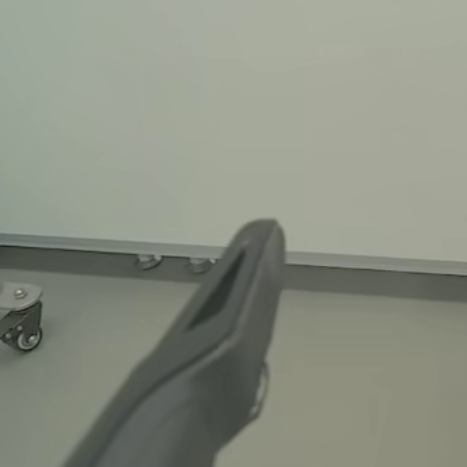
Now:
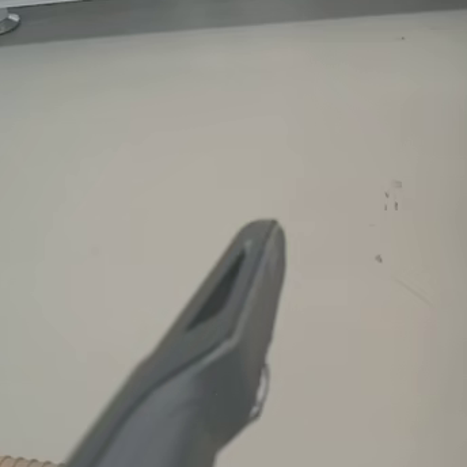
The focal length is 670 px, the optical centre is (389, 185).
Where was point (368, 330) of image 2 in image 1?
out of view
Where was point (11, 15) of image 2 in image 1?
[209, 261]
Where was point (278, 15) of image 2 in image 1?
[421, 297]
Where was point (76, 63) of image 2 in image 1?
hidden
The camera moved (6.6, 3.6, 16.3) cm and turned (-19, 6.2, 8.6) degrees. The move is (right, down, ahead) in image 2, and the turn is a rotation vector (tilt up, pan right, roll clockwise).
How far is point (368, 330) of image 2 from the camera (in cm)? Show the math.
Same point in image 1: out of view, so can't triangulate
Depth by eye ~ 47.3 cm
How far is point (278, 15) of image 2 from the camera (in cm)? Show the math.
Same point in image 1: (421, 297)
Lens distortion: small
Without the rotation = (421, 297) rotated by (19, -6.2, -8.6) degrees = (348, 73)
Shift in x = 348 - 278 = 70 px
Pixels from centre = 348 - 389 = -41 px
Depth = (focal length * move right - pixels from centre * move ahead) / shift = (670 * 6.6 - (-41) * 16.3) / 70 = (4422 - (-668.3)) / 70 = 5090.3 / 70 = 72.7 cm
